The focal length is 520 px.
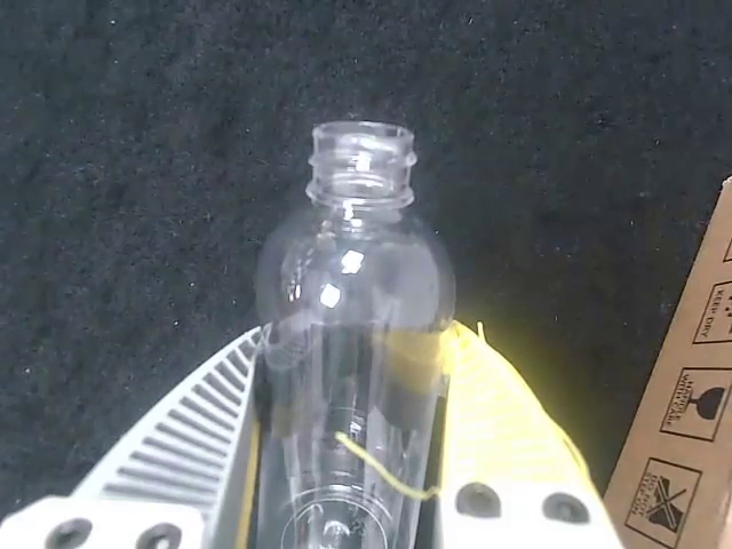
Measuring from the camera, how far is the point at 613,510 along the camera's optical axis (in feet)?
0.549

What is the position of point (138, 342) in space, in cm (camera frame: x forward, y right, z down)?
(17.2, -7.0, 2.5)

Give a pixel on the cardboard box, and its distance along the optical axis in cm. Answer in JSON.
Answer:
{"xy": [686, 413], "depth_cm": 15.7}

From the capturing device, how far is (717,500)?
5.22 inches

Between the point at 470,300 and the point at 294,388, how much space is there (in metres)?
0.095

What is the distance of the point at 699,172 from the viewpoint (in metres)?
0.200

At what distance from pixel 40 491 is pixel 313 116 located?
0.153 metres

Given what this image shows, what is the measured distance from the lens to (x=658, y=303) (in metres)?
0.189

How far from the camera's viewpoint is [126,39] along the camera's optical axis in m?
0.190

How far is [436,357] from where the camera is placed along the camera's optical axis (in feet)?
0.354

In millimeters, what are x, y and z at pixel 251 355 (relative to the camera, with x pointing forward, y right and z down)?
(115, -22, 19)

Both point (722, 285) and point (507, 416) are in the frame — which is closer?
point (507, 416)

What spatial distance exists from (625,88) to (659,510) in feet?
0.496

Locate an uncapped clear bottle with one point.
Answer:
(349, 310)

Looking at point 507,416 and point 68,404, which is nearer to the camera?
point 507,416

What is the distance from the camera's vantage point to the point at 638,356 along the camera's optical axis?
0.185 m

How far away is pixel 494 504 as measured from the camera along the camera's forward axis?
78 mm

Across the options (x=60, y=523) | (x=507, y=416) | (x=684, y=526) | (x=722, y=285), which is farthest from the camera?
(x=722, y=285)

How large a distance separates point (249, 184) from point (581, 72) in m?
0.135
